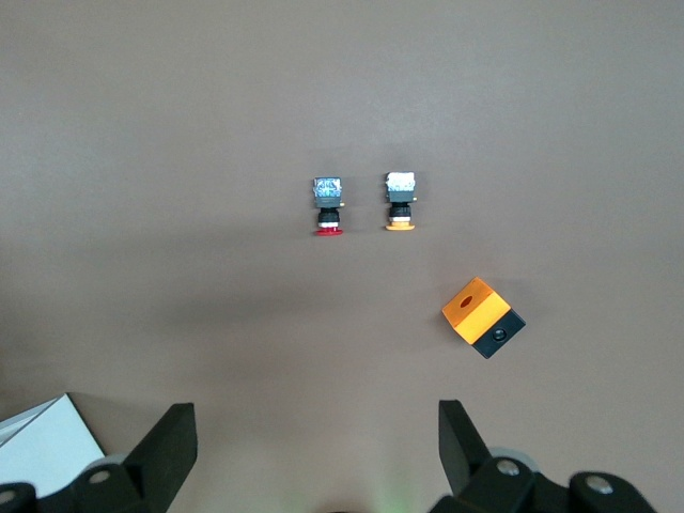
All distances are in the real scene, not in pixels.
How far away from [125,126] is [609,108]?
644 mm

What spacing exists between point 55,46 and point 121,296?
1.110 ft

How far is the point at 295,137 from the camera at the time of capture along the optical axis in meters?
0.550

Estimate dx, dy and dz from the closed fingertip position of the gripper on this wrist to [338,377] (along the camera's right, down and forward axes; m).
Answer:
(0.001, 0.123, 0.468)

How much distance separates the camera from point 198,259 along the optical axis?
58.8 cm

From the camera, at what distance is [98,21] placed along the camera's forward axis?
51.8 cm

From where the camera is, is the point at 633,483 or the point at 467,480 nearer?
the point at 467,480

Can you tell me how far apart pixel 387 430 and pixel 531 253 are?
349mm

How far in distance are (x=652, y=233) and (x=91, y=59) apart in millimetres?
796

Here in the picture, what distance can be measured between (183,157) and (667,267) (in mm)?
701

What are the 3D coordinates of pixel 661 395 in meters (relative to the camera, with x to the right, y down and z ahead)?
(0.493, 0.215, 0.639)

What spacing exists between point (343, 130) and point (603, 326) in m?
0.477

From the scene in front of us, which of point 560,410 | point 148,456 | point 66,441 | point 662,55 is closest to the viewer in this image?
point 148,456

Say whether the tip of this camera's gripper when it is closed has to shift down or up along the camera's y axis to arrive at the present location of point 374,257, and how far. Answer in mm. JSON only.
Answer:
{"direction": "up", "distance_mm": 61}

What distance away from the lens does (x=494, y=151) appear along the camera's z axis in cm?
55.6

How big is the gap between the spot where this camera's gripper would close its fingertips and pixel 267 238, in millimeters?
438

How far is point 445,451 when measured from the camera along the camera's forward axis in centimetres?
14.0

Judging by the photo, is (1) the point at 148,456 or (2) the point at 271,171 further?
(2) the point at 271,171

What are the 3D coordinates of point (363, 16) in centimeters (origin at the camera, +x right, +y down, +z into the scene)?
(2.4, -30.4, 51.6)

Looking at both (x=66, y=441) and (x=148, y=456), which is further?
(x=66, y=441)

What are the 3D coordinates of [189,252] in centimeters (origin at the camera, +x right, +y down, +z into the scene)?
(-22.0, -0.8, 58.6)

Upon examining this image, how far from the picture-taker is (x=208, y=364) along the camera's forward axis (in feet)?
2.048

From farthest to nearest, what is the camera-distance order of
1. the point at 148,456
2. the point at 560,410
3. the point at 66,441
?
the point at 560,410, the point at 66,441, the point at 148,456

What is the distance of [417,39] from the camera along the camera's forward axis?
52.3 centimetres

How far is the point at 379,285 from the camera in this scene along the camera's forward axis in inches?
23.58

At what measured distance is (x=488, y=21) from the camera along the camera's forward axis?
1.700 ft

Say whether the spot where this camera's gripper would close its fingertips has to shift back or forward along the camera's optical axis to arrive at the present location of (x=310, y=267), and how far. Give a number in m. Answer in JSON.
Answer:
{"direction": "forward", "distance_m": 0.428}
